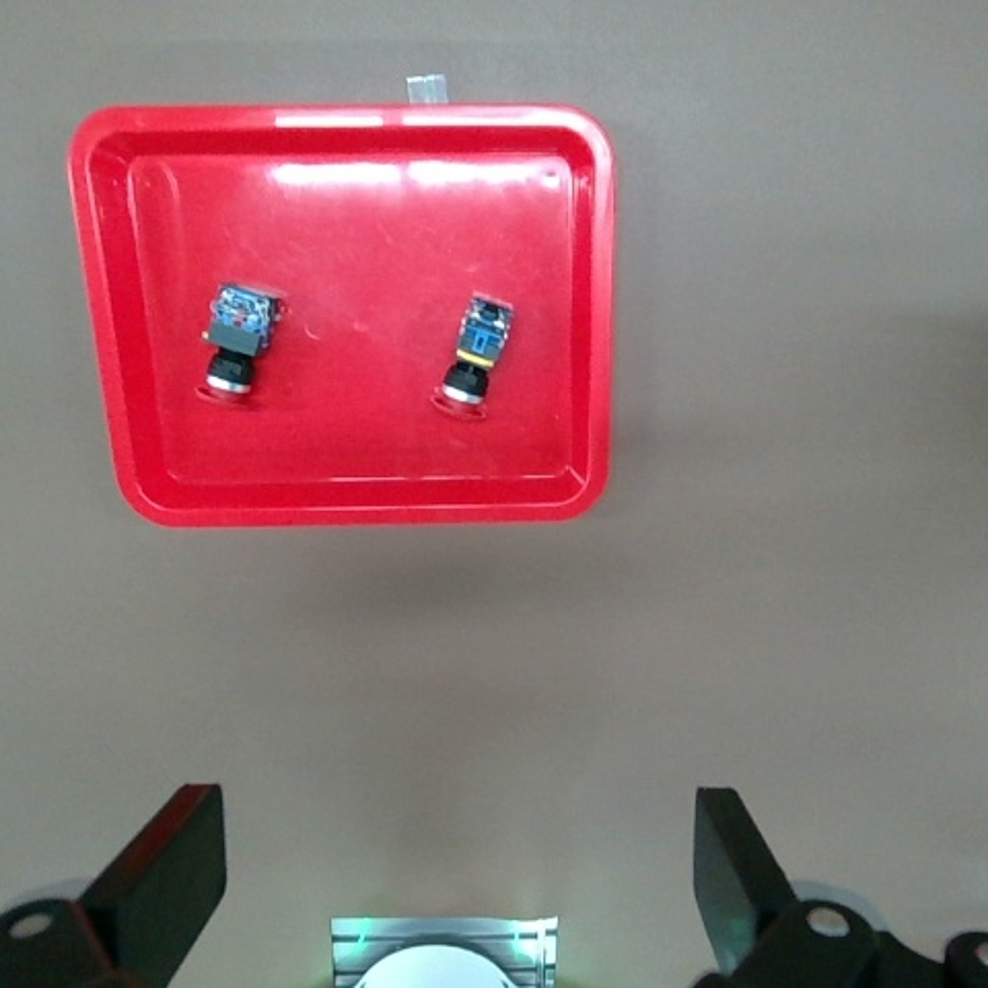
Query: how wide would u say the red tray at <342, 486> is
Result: 13.1 in
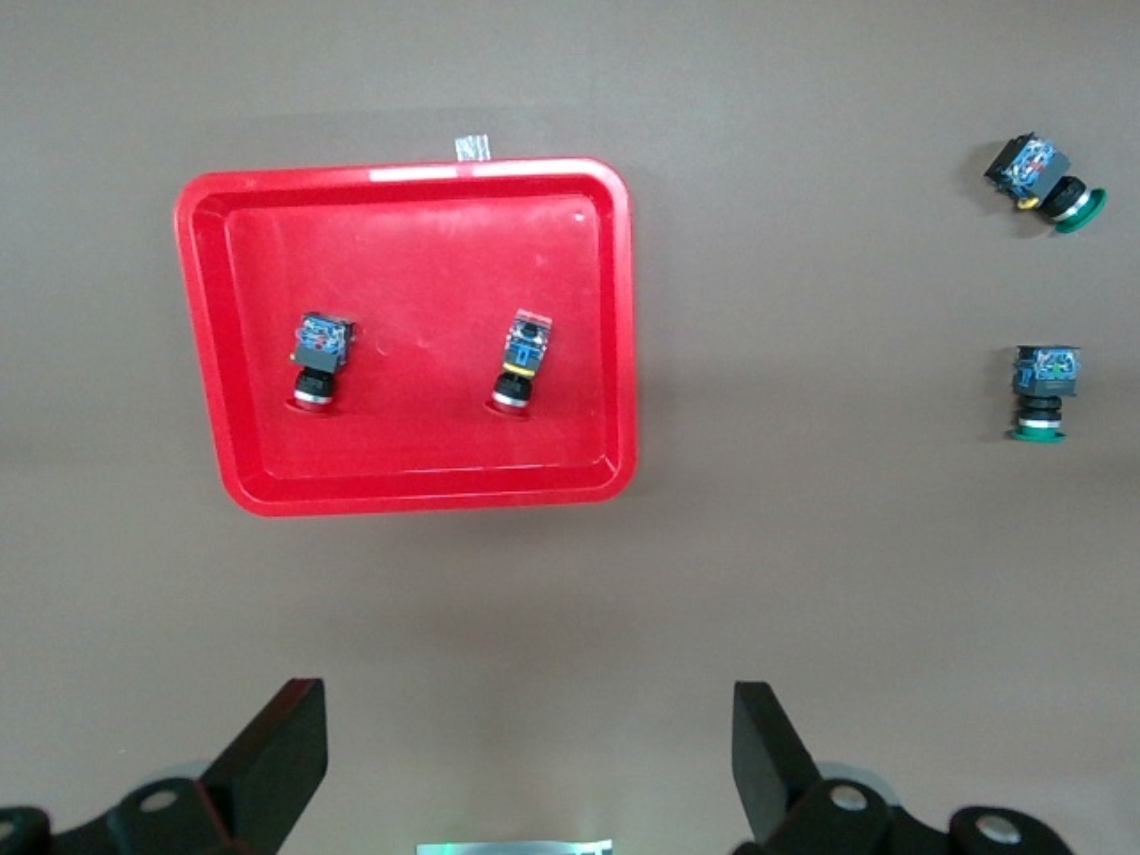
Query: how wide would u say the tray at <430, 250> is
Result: 13.1 in
